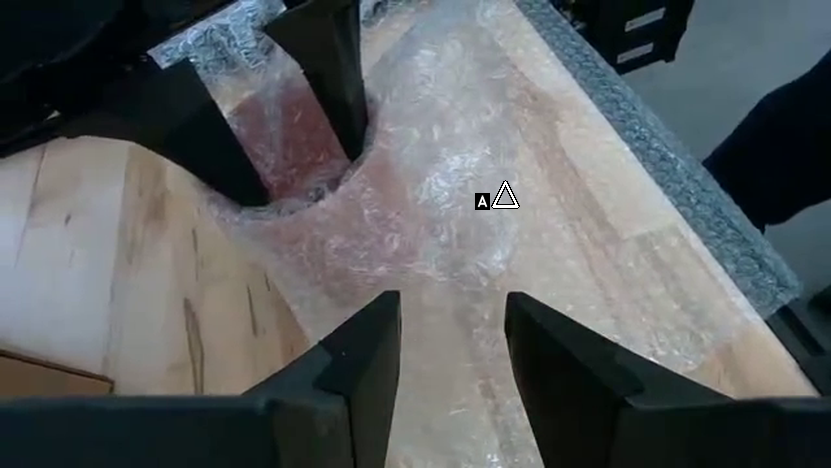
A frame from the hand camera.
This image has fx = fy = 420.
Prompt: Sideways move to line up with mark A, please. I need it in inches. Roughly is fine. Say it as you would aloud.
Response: two inches to the right

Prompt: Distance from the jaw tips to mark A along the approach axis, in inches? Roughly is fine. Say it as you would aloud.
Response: seven inches

